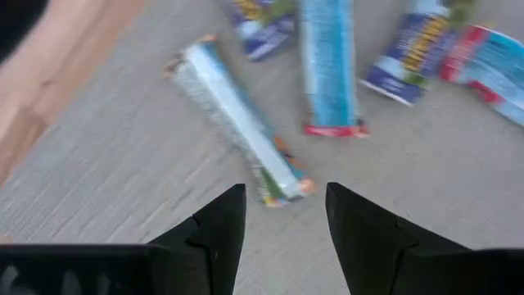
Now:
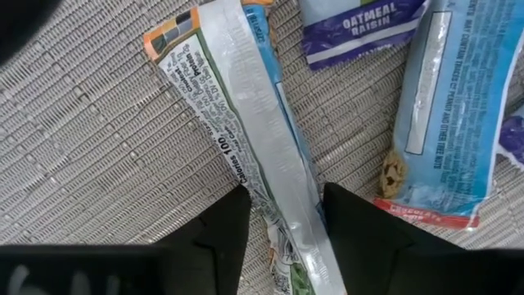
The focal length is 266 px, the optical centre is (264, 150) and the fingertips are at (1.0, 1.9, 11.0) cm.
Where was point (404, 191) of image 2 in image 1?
[317, 118]
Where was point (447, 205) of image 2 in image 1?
[340, 121]
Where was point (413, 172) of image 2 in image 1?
[316, 106]
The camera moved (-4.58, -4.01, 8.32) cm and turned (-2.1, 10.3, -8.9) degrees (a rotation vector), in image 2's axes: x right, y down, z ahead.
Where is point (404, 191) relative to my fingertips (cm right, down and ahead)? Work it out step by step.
Same point in image 1: (317, 118)
Lens distortion: small
With the camera's turn undone = (317, 118) rotated by (2.1, -10.3, 8.9) degrees = (274, 114)
Shift in x = 274 - 404 = -130 px
Pixels from centre = 274 - 264 = 10 px
Depth = (focal length * move right - pixels from centre * move ahead) / shift = (266 * (-4.58) - 10 * 8.32) / (-130) = (-1218.28 - 83.2) / (-130) = -1301.48 / (-130) = 10.0 cm
Right of the camera = (x - centre x) * depth / focal length = (404 - 264) * 10.0 / 266 = 5.3 cm
Down from the camera = (y - centre y) * depth / focal length = (191 - 150) * 10.0 / 266 = 1.5 cm
Offset = (right, down, depth) - fingertips = (5.3, 1.5, 10.0) - (1.0, 1.9, 11.0) = (4.3, -0.4, -1.0) cm
Would the fingertips close on that exact spot? maybe
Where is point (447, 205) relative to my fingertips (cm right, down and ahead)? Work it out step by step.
Same point in image 1: (340, 121)
Lens distortion: small
With the camera's turn undone = (340, 121) rotated by (2.1, -10.3, 8.9) degrees = (295, 120)
Shift in x = 295 - 447 = -152 px
Pixels from centre = 295 - 264 = 31 px
Depth = (focal length * move right - pixels from centre * move ahead) / shift = (266 * (-4.58) - 31 * 8.32) / (-152) = (-1218.28 - 257.92) / (-152) = -1476.2 / (-152) = 9.7 cm
Right of the camera = (x - centre x) * depth / focal length = (447 - 264) * 9.7 / 266 = 6.7 cm
Down from the camera = (y - centre y) * depth / focal length = (205 - 150) * 9.7 / 266 = 2.0 cm
Offset = (right, down, depth) - fingertips = (6.7, 2.0, 9.7) - (1.0, 1.9, 11.0) = (5.7, 0.1, -1.3) cm
Would the fingertips close on that exact spot? no
